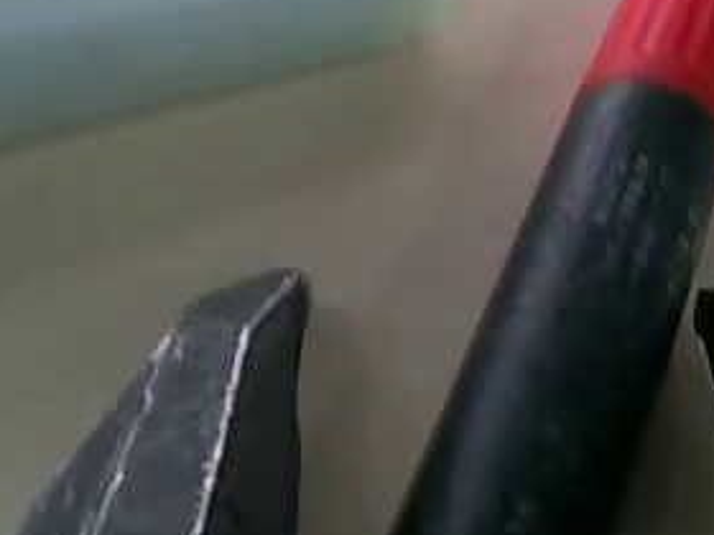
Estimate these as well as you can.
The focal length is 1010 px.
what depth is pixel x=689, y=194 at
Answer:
9.7 cm, roughly.
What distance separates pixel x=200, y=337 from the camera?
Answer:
Its depth is about 7.9 cm.
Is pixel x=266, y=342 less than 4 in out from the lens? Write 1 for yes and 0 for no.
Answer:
1
